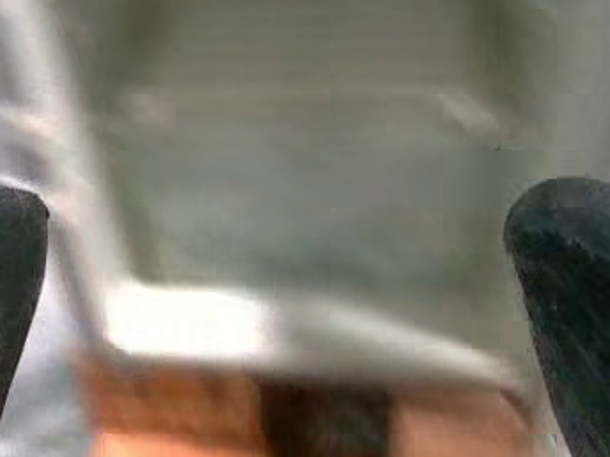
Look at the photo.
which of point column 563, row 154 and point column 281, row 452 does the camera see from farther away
point column 281, row 452
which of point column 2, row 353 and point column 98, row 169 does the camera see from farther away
point column 98, row 169
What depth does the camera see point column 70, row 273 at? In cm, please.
64.1
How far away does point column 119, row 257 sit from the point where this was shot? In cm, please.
69.9
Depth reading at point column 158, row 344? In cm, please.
72.1
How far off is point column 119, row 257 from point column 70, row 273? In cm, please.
6.7
